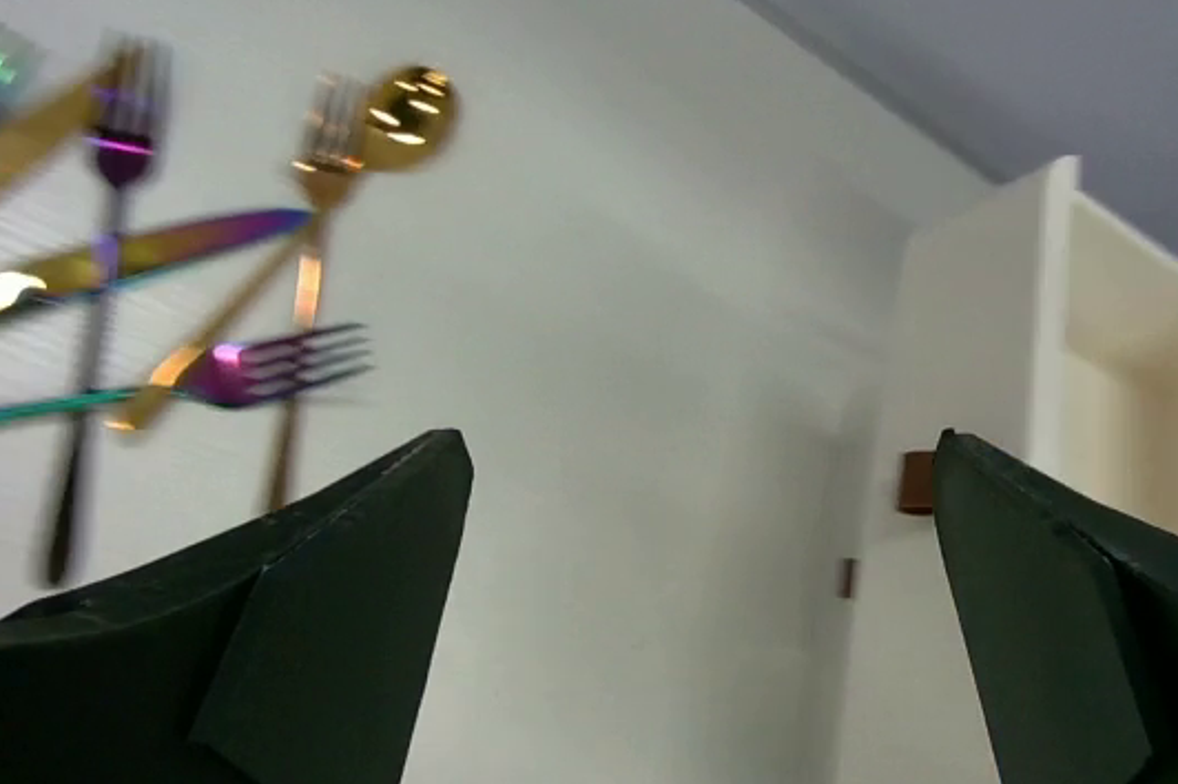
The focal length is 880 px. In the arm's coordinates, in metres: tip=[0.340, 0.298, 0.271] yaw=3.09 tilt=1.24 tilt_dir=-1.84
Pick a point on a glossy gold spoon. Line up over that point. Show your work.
Glossy gold spoon: at (415, 109)
Spot straight below the gripper: (365, 550)
Offset right in the image ≈ -0.001 m
Offset up in the image ≈ 0.210 m
Image right, in the arm's axes = (cos(yaw), sin(yaw)) = (cos(3.09), sin(3.09)) = (-0.999, 0.052)
Image up, in the arm's axes = (-sin(yaw), cos(yaw)) = (-0.052, -0.999)
Move = offset right × image right + offset up × image up = -0.001 × (-0.999, 0.052) + 0.210 × (-0.052, -0.999) = (-0.010, -0.210) m
Target = tip + move = (0.340, 0.298) + (-0.010, -0.210) = (0.330, 0.088) m
Length of the move = √((-0.010)² + (-0.210)²) = 0.210 m
Lined up before the move (within 0.02 m)? 0.210 ≥ 0.02, so no
